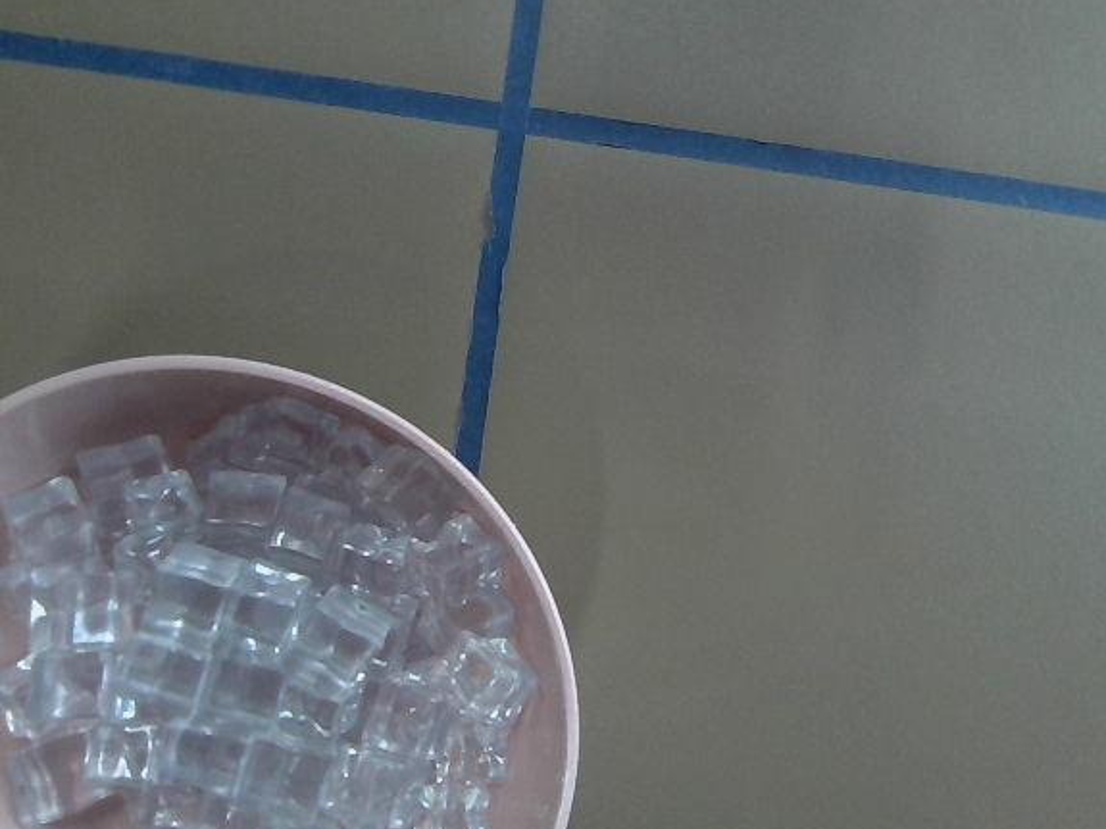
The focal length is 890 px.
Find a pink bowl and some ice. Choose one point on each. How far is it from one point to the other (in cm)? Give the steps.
Pink bowl: at (174, 397), depth ≈ 26.0 cm
Ice: at (49, 787), depth ≈ 28.0 cm
Gap in the image plane ≈ 13.3 cm
Depth gap = 28.0 - 26.0 = 2.0 cm
Total distance = sqrt(gap in the image plane^2 + depth gap^2) = sqrt(13.3^2 + 2.0^2) = 13.4 cm
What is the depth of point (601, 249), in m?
0.329
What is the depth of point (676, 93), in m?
0.327
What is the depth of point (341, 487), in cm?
28.2
